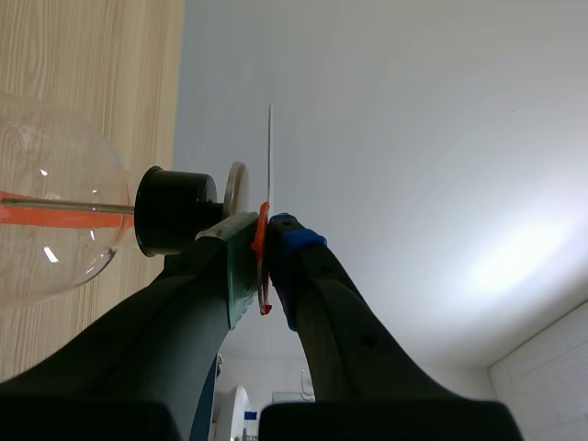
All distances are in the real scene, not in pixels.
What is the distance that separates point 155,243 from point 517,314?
234.0 centimetres

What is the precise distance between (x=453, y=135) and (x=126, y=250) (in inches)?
40.94

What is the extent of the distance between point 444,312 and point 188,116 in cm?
169.6

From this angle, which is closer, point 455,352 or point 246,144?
point 246,144

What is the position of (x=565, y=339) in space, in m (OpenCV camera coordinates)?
(1.529, 0.696, 2.039)

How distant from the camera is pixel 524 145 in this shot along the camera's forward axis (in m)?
1.156

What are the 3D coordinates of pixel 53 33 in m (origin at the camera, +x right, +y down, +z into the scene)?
(-0.177, -0.134, 0.256)

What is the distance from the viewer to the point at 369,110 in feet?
3.467

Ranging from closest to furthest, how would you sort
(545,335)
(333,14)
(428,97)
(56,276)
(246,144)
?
(56,276)
(333,14)
(428,97)
(246,144)
(545,335)

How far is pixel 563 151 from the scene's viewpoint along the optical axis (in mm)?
1171

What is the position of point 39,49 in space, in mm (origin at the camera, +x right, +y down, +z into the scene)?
(-177, -116, 242)

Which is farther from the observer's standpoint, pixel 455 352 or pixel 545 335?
pixel 455 352

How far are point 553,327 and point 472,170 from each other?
1.526 meters

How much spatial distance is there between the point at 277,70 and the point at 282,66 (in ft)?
0.061

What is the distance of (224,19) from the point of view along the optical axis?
853mm

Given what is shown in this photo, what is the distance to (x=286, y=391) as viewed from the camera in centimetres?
257.1

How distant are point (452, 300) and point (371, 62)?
4.669 feet

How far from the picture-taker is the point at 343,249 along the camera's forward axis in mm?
1568

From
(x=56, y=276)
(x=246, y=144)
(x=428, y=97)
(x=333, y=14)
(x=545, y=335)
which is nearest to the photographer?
(x=56, y=276)

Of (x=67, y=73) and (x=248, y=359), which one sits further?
(x=248, y=359)

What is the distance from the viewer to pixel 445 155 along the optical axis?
118.5cm

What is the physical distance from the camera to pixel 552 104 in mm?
1046

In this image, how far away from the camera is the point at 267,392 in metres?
2.561
